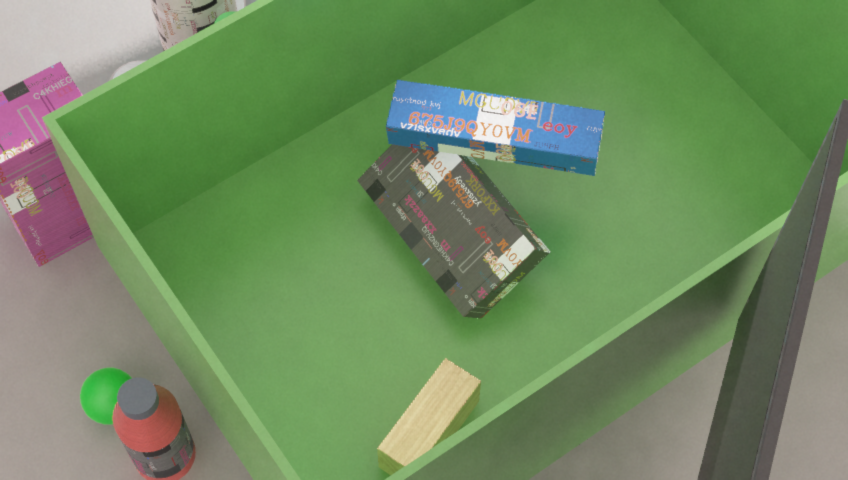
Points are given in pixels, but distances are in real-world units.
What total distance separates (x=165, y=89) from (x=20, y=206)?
6.46 inches

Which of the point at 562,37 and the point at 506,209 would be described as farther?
the point at 562,37

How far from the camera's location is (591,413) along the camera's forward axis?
3.817ft

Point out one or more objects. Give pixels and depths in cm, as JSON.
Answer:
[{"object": "ball", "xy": [102, 393], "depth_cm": 119.4}]

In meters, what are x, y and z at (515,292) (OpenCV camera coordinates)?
(0.082, 0.047, 1.287)

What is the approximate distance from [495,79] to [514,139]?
17.9 cm

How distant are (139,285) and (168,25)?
0.267 metres

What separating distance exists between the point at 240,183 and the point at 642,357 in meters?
0.428

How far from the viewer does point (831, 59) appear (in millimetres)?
1236

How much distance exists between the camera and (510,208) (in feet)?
4.129

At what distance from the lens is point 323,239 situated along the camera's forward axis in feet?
4.300

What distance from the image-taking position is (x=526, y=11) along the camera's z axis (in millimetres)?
1429

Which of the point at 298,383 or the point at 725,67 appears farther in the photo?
the point at 725,67

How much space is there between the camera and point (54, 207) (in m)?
1.239

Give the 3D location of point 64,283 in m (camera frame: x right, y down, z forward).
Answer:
(-0.323, 0.039, 1.293)

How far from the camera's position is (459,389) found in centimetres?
119.2

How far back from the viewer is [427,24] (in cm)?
134.4
